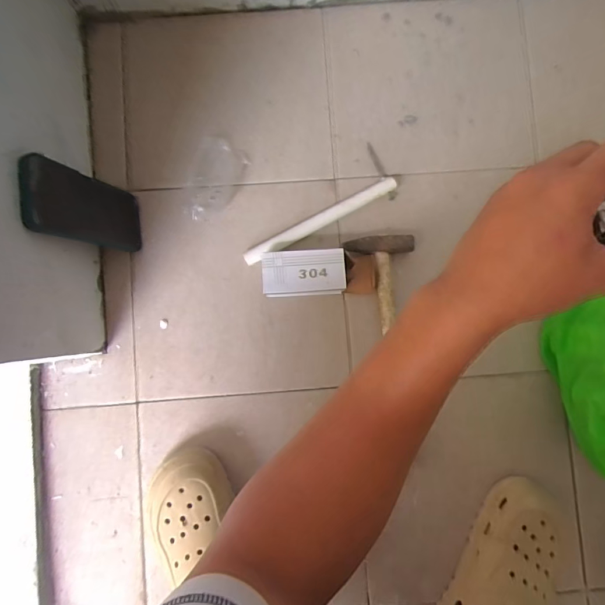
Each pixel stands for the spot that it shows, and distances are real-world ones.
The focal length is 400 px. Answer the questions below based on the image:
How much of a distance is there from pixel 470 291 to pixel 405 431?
10.1 cm

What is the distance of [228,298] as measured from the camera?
22.35 inches

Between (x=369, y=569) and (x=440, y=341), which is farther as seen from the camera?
(x=369, y=569)

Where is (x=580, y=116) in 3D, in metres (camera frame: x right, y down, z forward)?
(0.405, -0.272, 0.588)

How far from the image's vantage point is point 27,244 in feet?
1.383

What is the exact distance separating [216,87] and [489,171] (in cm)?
41.1

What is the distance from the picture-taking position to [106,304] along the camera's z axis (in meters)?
0.564

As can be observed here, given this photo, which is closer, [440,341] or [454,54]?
[440,341]

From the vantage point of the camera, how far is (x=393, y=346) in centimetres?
26.8

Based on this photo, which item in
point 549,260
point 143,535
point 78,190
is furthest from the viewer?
point 143,535

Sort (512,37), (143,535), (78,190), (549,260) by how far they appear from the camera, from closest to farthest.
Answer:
(549,260), (78,190), (143,535), (512,37)

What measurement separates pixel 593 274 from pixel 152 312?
50.3 cm

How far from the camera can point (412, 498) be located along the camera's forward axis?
55.6 cm

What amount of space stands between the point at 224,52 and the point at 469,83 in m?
0.365

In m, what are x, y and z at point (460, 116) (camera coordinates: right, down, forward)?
(0.234, -0.275, 0.597)

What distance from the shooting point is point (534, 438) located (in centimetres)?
57.1

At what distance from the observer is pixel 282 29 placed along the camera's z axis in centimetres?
59.9

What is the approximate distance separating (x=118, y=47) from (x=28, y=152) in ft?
0.824

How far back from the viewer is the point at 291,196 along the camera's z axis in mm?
581

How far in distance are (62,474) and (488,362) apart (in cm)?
60.4

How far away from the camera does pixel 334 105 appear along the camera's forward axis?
0.591 metres

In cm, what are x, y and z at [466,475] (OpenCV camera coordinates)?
(22.7, 24.0, 55.8)

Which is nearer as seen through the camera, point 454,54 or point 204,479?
point 204,479
